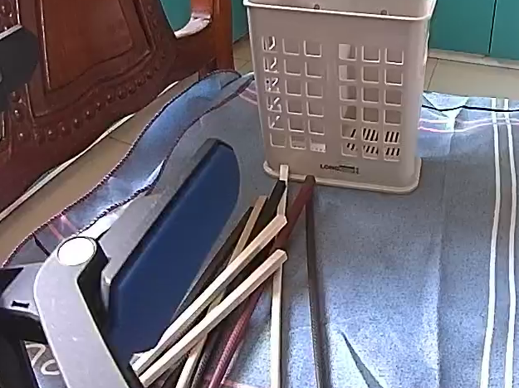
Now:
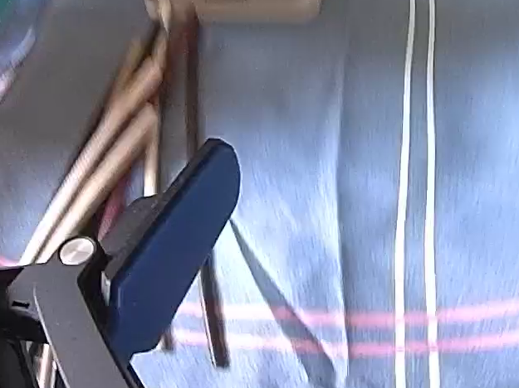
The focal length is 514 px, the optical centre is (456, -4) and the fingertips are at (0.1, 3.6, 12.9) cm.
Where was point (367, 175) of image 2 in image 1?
[461, 315]
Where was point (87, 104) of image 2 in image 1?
[216, 242]
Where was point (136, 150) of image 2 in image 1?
[262, 282]
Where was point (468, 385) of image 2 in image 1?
out of view
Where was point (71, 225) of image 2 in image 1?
[197, 335]
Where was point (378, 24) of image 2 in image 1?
[469, 202]
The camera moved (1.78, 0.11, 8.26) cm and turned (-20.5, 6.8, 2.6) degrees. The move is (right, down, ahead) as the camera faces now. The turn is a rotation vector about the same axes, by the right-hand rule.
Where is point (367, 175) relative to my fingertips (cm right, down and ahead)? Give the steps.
Same point in image 1: (461, 315)
Lens distortion: too large to triangulate
Depth ≈ 24.6 cm
Right of the camera ≈ -4.5 cm
Down from the camera ≈ 9.0 cm
Offset = (right, down, depth) - fingertips = (-4.5, 9.0, 24.6) - (0.1, 3.6, 12.9) = (-4.6, 5.4, 11.7) cm
Between the fingers? no
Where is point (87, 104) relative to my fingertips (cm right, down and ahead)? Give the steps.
Same point in image 1: (216, 242)
Lens distortion: too large to triangulate
Depth ≈ 25.4 cm
Right of the camera ≈ -23.0 cm
Down from the camera ≈ 6.8 cm
Offset = (right, down, depth) - fingertips = (-23.0, 6.8, 25.4) - (0.1, 3.6, 12.9) = (-23.1, 3.2, 12.5) cm
Between the fingers? no
